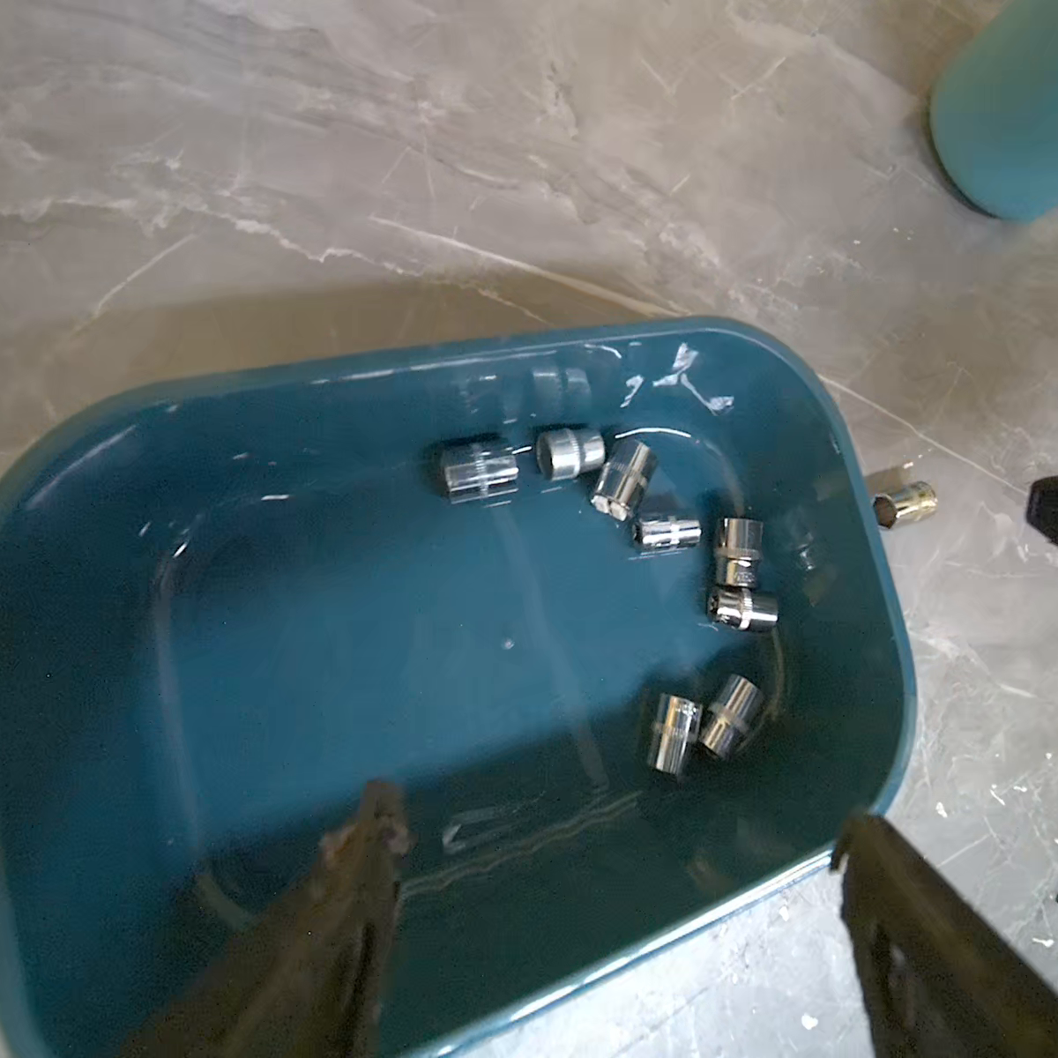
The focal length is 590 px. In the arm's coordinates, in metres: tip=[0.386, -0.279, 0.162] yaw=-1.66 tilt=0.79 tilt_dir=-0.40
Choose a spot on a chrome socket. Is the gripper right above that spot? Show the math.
Chrome socket: pixel (739, 699)
Spot straight below the gripper: (502, 758)
Gap right in the image ~ 0.095 m
Gap up in the image ~ 0.020 m
Image right, in the arm's axes = (cos(yaw), sin(yaw)) = (cos(-1.66), sin(-1.66)) = (-0.089, -0.996)
Image up, in the arm's axes = (-sin(yaw), cos(yaw)) = (0.996, -0.089)
Move = gap right * image right + gap up * image up = 0.095 * (-0.089, -0.996) + 0.020 * (0.996, -0.089) = (0.011, -0.096) m
New position = tip + move = (0.386, -0.279) + (0.011, -0.096) = (0.397, -0.375) m
Length of the move = sqrt(0.011**2 + (-0.096)**2) = 0.097 m
Lined up (within 0.02 m)? 0.097 >= 0.02, so no
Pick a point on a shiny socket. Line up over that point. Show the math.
Shiny socket: pixel (674, 711)
Spot straight below the gripper: (502, 758)
Gap right in the image ~ 0.065 m
Gap up in the image ~ 0.015 m
Image right, in the arm's axes = (cos(yaw), sin(yaw)) = (cos(-1.66), sin(-1.66)) = (-0.089, -0.996)
Image up, in the arm's axes = (-sin(yaw), cos(yaw)) = (0.996, -0.089)
Move = gap right * image right + gap up * image up = 0.065 * (-0.089, -0.996) + 0.015 * (0.996, -0.089) = (0.009, -0.066) m
New position = tip + move = (0.386, -0.279) + (0.009, -0.066) = (0.395, -0.345) m
Length of the move = sqrt(0.009**2 + (-0.066)**2) = 0.067 m
Lined up to begin with (within 0.02 m)? 0.067 >= 0.02, so no
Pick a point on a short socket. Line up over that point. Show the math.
Short socket: pixel (627, 472)
Spot straight below the gripper: (502, 758)
Gap right in the image ~ 0.046 m
Gap up in the image ~ 0.106 m
Image right, in the arm's axes = (cos(yaw), sin(yaw)) = (cos(-1.66), sin(-1.66)) = (-0.089, -0.996)
Image up, in the arm's axes = (-sin(yaw), cos(yaw)) = (0.996, -0.089)
Move = gap right * image right + gap up * image up = 0.046 * (-0.089, -0.996) + 0.106 * (0.996, -0.089) = (0.101, -0.055) m
New position = tip + move = (0.386, -0.279) + (0.101, -0.055) = (0.487, -0.334) m
Length of the move = sqrt(0.101**2 + (-0.055)**2) = 0.115 m
Lined up to begin with (within 0.02 m)? 0.115 >= 0.02, so no
